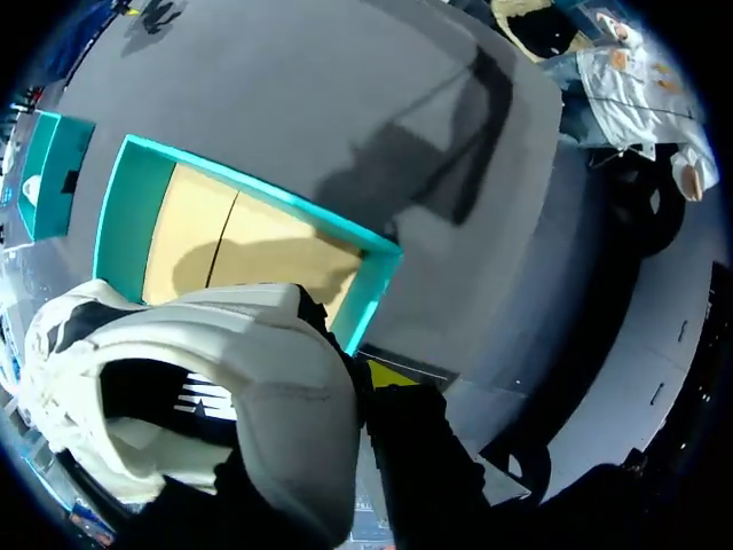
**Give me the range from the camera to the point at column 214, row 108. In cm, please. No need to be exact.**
28 centimetres

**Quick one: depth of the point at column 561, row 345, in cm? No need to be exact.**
139 centimetres

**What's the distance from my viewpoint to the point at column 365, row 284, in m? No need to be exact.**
0.27 metres

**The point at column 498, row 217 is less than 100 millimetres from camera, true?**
no

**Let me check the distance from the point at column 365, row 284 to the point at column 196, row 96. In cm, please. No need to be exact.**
45 centimetres

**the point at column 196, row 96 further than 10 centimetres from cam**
yes

